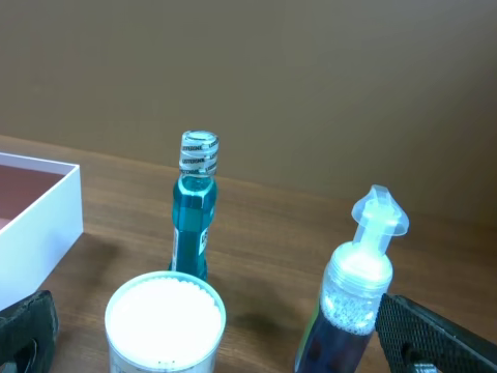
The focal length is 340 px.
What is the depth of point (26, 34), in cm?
58.1
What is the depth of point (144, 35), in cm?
55.4
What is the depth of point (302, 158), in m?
0.61
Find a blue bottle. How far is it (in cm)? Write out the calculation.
Pixel: (195, 187)
Edge pixels: (173, 204), (215, 206)
Apparent span = √((215 − 173)² + (206 − 204)²) = 42 px
Real span ≈ 3.4 cm
Depth = focal length × real span / apparent span = 340 × 3.4 / 42 = 27.5 cm
